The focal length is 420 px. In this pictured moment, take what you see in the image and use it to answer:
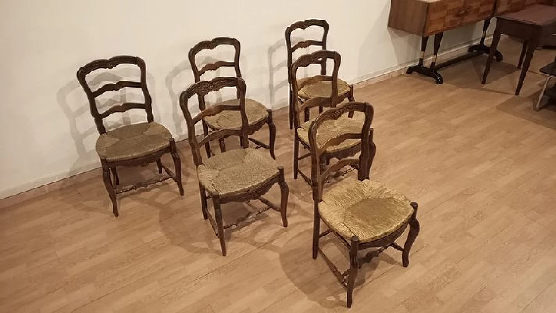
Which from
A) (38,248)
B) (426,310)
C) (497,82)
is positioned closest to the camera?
(426,310)

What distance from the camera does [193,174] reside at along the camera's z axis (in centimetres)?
318

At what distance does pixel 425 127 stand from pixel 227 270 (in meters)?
2.23

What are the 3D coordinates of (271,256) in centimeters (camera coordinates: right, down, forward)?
(-4, 59, 245)

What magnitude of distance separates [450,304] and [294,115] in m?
1.47

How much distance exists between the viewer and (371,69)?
448 centimetres

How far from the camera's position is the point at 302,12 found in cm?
370

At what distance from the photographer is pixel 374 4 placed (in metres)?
4.12

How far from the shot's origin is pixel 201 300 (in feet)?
7.23

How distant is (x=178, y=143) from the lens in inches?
138

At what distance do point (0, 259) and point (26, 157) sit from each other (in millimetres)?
730

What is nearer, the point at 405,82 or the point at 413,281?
the point at 413,281

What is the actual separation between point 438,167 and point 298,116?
1.16m

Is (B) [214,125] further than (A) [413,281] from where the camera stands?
Yes

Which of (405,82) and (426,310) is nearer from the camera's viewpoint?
(426,310)

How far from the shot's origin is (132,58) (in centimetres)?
279

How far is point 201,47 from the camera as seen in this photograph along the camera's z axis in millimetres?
3051

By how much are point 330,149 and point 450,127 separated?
5.28 feet

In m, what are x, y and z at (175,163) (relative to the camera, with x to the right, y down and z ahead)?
(-0.68, 0.05, 2.77)

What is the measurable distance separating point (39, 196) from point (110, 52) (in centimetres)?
115

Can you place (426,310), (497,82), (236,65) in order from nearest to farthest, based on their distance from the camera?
(426,310) < (236,65) < (497,82)

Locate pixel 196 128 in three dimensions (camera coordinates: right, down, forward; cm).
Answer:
(-70, -24, 359)

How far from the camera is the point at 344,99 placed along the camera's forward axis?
3305 mm
